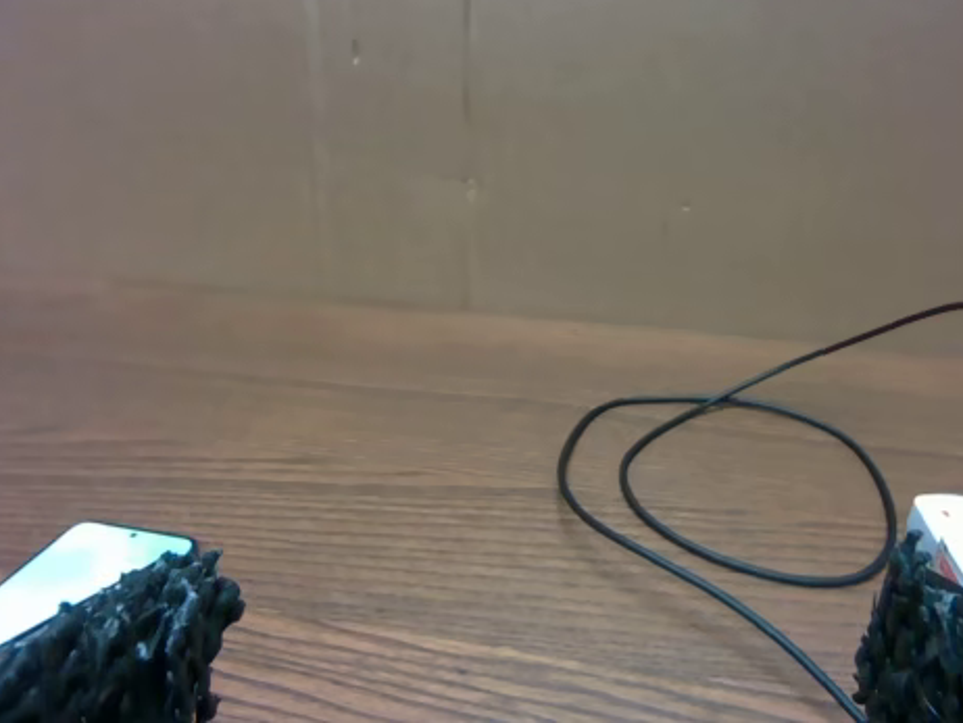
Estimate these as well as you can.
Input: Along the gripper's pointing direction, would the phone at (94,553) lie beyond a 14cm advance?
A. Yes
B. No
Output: A.
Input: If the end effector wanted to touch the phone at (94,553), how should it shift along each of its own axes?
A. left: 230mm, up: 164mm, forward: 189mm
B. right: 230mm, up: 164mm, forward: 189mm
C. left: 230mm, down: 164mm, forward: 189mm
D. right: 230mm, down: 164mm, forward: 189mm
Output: C.
